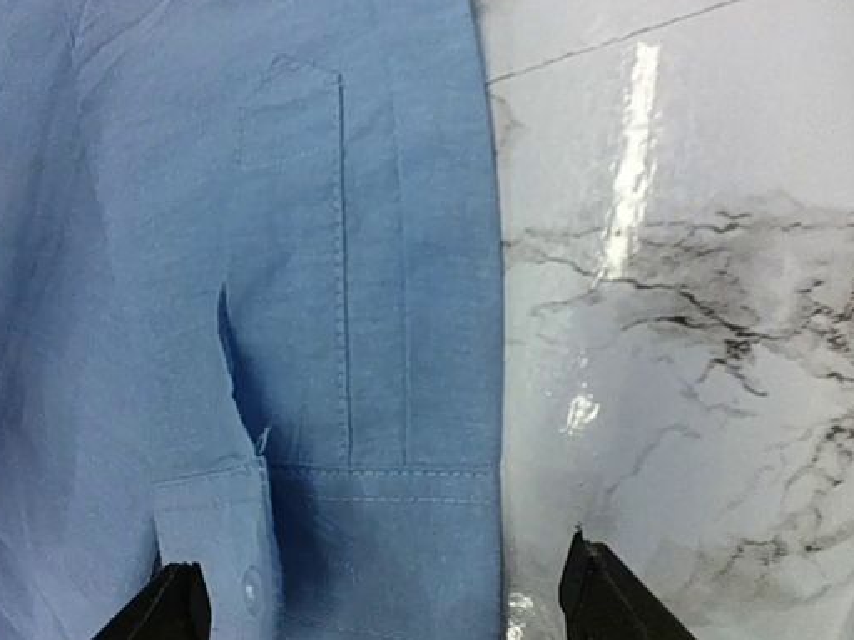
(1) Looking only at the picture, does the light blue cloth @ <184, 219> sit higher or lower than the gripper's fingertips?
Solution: Higher
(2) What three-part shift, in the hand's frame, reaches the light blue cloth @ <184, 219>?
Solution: Left 5.3 cm, up 3.9 cm and forward 9.3 cm
